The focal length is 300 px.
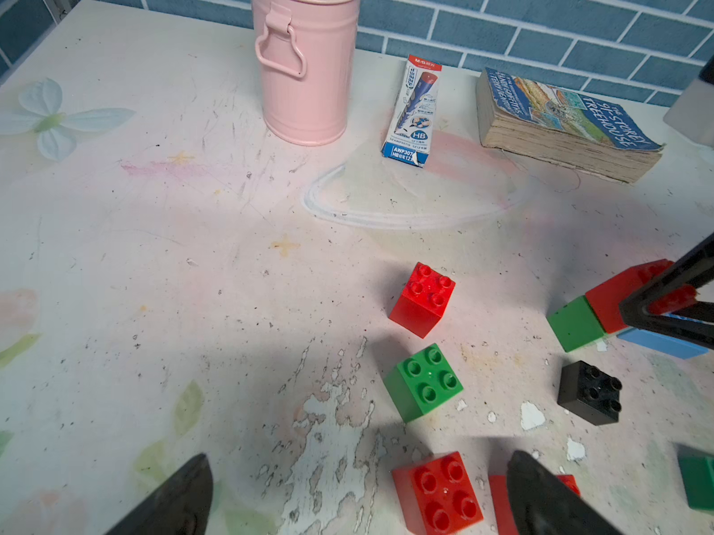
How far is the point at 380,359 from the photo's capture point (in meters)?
0.225

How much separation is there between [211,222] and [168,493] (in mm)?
229

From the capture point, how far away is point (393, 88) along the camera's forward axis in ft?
1.356

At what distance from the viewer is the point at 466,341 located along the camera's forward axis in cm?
24.1

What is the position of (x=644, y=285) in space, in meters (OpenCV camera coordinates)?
(0.179, 0.011, 0.185)

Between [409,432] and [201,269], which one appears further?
[201,269]

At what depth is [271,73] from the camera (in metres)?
0.286

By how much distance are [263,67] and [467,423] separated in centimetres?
32.9

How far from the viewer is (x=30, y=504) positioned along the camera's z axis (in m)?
0.158

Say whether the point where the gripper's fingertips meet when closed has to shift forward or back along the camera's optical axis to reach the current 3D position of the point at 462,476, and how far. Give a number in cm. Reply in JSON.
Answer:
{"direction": "forward", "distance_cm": 6.3}

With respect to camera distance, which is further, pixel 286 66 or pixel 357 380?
pixel 286 66

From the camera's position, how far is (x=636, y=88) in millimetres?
522

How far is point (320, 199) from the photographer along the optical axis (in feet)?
0.976

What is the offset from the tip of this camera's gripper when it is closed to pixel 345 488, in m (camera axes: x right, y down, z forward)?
(-0.008, 0.073, 0.088)

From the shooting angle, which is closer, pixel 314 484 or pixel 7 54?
pixel 314 484

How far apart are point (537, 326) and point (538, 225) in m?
0.114

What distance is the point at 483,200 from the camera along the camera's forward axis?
1.078 feet

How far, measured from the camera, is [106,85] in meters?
0.340

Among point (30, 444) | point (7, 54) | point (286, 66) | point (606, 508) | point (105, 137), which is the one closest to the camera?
point (30, 444)

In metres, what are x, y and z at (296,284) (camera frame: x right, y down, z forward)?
(-0.050, 0.014, 0.247)

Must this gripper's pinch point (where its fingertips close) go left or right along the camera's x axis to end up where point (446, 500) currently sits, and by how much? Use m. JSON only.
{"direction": "right", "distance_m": 0.046}

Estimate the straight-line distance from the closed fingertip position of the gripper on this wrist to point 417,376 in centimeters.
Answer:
9.6

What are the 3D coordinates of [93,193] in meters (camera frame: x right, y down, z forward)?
(-0.230, -0.060, 0.268)

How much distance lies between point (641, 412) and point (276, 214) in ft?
1.121

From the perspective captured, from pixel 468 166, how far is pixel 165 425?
361mm

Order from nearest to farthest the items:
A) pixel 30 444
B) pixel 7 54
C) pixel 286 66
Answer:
1. pixel 30 444
2. pixel 286 66
3. pixel 7 54

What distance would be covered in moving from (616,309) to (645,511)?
0.132m
